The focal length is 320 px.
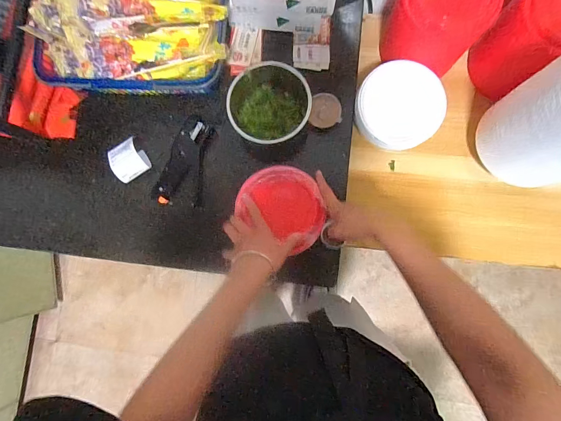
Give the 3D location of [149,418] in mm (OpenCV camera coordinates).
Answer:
(-130, 206, 315)

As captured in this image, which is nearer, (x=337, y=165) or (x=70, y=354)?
(x=337, y=165)

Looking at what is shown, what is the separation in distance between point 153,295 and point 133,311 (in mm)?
115

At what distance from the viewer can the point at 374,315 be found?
1.326 m

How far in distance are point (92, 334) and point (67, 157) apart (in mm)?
1061

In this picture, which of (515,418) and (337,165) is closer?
(515,418)

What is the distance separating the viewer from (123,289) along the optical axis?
1.381m

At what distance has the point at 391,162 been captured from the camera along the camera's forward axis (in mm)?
663

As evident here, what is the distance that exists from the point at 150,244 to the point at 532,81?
0.681m

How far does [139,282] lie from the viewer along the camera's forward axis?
137.9cm

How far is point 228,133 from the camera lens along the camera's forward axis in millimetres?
627

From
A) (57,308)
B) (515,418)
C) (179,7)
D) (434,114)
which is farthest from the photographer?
(57,308)

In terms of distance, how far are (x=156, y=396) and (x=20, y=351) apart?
1285 millimetres

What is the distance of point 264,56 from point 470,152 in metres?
0.452

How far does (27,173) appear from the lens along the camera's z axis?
2.099 ft

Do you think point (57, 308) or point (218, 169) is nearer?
point (218, 169)

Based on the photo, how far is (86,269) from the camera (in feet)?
4.500

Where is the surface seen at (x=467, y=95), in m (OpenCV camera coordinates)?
(0.372, -0.229, 0.667)

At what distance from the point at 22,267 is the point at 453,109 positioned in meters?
1.430

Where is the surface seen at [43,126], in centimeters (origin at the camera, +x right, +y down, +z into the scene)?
(-47.6, -16.7, 62.7)

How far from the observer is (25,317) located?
1185 millimetres

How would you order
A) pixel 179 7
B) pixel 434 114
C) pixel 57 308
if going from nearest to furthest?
pixel 179 7, pixel 434 114, pixel 57 308

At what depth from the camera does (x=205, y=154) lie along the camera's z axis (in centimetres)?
62.0
